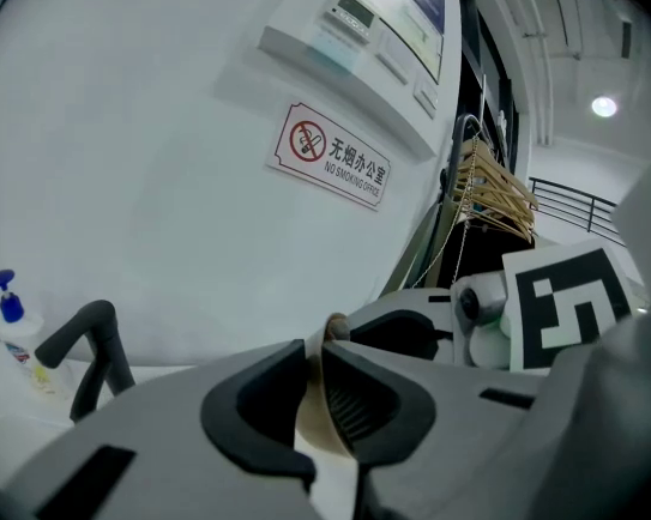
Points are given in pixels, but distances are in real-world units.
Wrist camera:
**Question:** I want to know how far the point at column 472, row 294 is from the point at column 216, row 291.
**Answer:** It's about 31.5 centimetres.

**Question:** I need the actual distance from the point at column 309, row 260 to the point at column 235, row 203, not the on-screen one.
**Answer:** Approximately 16.8 centimetres.

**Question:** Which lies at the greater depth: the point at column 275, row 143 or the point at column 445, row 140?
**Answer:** The point at column 445, row 140 is more distant.

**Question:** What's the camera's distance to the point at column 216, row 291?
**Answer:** 26.2 centimetres, roughly.

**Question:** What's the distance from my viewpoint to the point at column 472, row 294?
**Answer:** I'd say 8.7 centimetres.

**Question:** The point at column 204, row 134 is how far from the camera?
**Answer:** It's roughly 17.8 centimetres from the lens.

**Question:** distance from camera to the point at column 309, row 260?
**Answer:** Its depth is about 34.1 centimetres.

